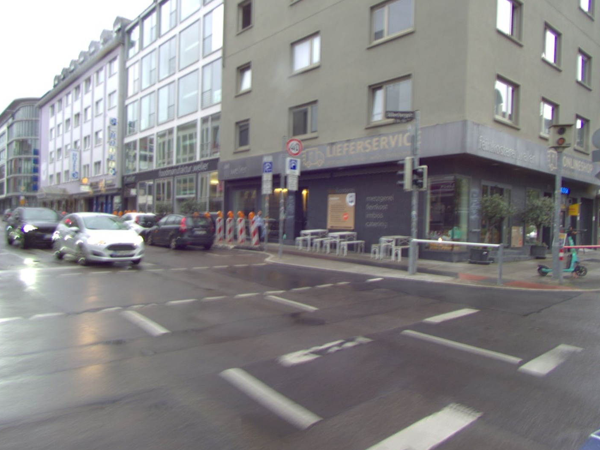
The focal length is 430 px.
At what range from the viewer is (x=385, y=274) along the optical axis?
38.3ft

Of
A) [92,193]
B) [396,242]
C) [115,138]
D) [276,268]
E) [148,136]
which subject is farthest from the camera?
[92,193]

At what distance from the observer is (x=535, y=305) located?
8.27m

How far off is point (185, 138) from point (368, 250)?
1727 cm

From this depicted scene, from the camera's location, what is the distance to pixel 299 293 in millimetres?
8728

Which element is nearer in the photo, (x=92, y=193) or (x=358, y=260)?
(x=358, y=260)

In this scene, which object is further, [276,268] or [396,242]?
[396,242]

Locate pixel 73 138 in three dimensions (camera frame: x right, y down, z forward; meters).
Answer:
(-24.64, -9.09, 44.39)

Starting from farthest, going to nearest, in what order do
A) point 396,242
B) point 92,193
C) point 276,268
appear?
1. point 92,193
2. point 396,242
3. point 276,268

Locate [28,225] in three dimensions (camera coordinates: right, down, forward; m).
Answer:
(-10.66, 0.02, 15.92)

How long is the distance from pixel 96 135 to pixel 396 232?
34.2 m

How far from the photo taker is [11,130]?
73.6 meters

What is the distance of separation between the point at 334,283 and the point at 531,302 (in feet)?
12.8

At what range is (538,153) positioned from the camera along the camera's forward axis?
1718 cm

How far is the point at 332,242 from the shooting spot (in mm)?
17067

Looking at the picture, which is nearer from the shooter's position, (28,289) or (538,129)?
(28,289)

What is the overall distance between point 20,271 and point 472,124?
1419 cm

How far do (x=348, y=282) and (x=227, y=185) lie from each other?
14.9m

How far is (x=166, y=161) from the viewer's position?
96.5ft

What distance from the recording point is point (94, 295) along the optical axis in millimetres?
7588

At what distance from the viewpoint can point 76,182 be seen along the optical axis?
4364 cm

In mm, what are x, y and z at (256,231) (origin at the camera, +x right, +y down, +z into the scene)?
(-1991, 284, 19269)

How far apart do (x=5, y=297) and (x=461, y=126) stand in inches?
511
